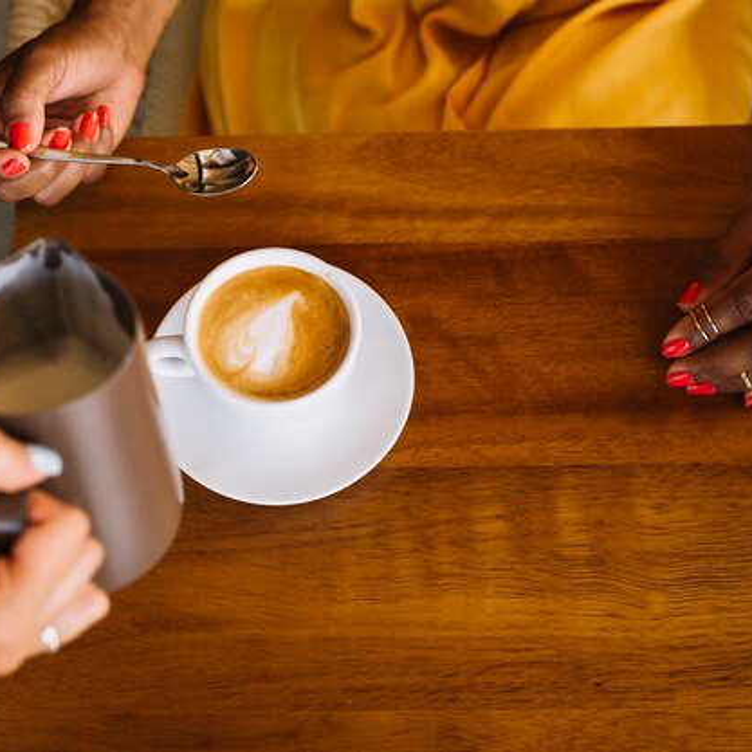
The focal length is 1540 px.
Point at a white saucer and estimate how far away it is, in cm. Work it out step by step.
Pixel: (296, 446)
Edge pixels: (177, 458), (413, 385)
Span in pixels = √((413 - 177)² + (458 - 385)²) = 247 px
Actual span ≈ 13.1 cm
Distance from the camera = focal length × actual span / span in pixels = 1540 × 13.1 / 247 = 81.7 cm
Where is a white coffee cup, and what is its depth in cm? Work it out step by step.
Pixel: (195, 363)
Edge pixels: (148, 359), (359, 316)
Span in pixels = √((359 - 148)² + (359 - 316)²) = 215 px
Actual span ≈ 11.1 cm
Distance from the camera = focal length × actual span / span in pixels = 1540 × 11.1 / 215 = 79.5 cm
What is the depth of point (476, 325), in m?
0.852
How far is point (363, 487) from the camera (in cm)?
81.0
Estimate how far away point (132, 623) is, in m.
0.781
